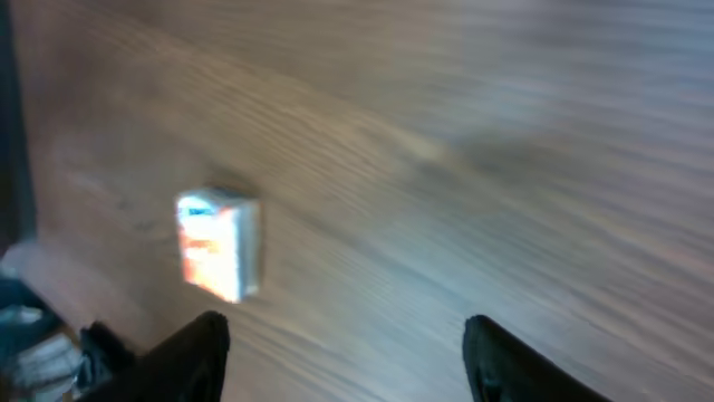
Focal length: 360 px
* **the packet L/R of the fingertips:** left
* **jaw tips to the packet forward along the gripper's pointing direction (mm):** 134
